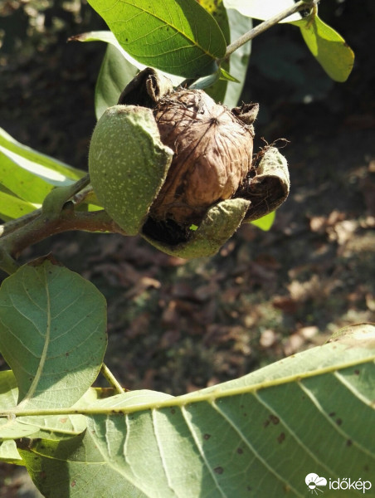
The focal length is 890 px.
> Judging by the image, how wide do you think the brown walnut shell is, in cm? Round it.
4
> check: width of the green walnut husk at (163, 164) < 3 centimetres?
No.
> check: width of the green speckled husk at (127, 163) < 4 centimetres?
Yes.
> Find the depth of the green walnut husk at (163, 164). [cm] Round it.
26
